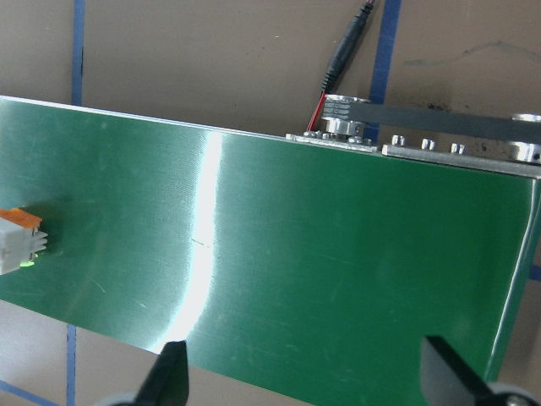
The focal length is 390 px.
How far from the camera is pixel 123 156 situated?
0.794 ft

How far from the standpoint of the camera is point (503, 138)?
0.183 metres

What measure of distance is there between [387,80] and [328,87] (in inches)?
1.51

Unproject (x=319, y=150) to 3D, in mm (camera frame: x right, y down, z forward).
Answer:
(24, -27, 205)

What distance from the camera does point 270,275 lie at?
0.226m

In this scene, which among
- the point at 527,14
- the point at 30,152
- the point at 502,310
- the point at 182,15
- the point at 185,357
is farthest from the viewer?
the point at 182,15

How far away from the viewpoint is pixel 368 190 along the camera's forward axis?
0.201 meters

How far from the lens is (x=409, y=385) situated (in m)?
0.211

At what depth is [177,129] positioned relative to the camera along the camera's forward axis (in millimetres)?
228

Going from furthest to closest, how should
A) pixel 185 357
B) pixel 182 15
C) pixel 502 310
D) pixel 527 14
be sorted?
pixel 182 15
pixel 527 14
pixel 502 310
pixel 185 357

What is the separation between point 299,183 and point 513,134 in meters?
0.104

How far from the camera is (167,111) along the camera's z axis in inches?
11.97

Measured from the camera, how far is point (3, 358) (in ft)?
1.348

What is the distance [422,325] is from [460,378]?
0.094 metres

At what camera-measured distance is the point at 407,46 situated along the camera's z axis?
0.811ft

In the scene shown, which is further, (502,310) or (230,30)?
(230,30)

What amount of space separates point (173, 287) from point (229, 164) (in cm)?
8.7

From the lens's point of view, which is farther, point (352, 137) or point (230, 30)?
point (230, 30)

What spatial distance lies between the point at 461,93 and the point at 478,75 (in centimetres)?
1.3

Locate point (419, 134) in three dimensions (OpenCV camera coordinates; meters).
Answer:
(0.091, -0.042, 0.243)

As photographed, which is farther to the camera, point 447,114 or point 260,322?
point 260,322

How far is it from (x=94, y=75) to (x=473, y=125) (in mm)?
283

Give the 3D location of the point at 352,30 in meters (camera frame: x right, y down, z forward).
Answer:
(0.050, -0.109, 0.247)
